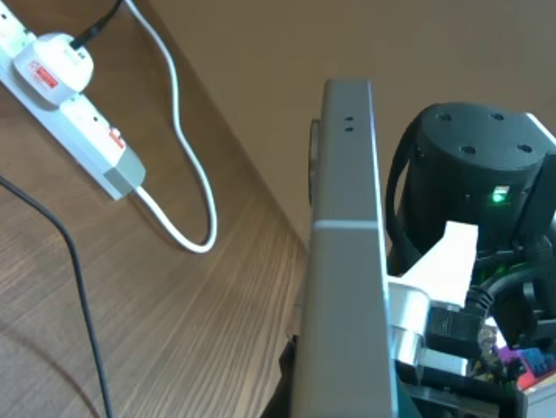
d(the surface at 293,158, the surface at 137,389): 58 cm
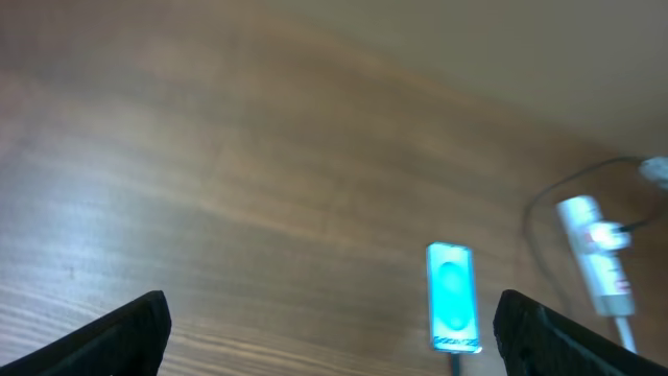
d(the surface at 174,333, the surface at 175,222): 12 cm
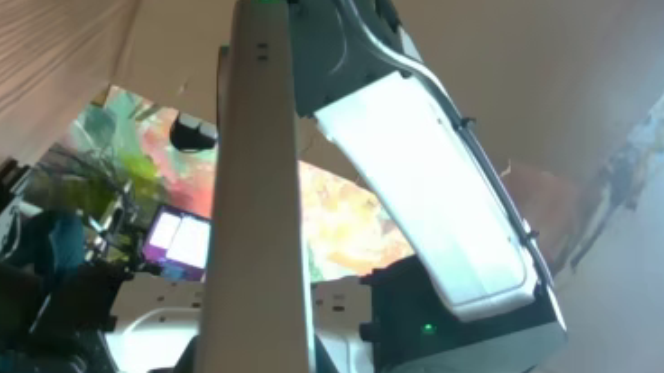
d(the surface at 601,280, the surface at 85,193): 239 cm
